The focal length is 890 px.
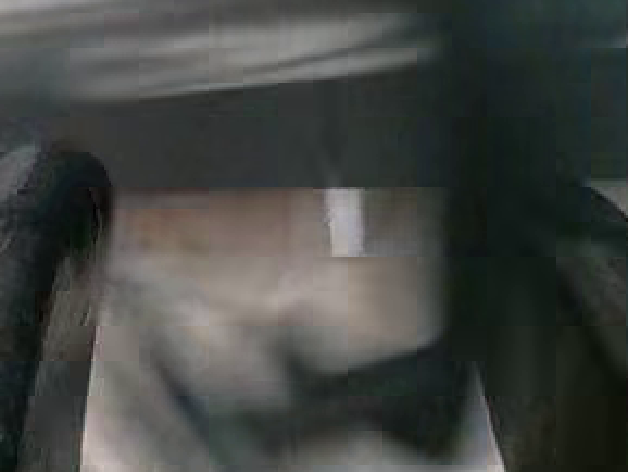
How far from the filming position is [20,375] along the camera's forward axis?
0.061m

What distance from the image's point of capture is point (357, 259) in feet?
3.561

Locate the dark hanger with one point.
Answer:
(509,88)

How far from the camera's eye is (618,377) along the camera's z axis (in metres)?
0.067

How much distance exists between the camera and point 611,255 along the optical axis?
7.6 cm

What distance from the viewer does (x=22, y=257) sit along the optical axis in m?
0.071

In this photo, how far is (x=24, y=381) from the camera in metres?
0.060
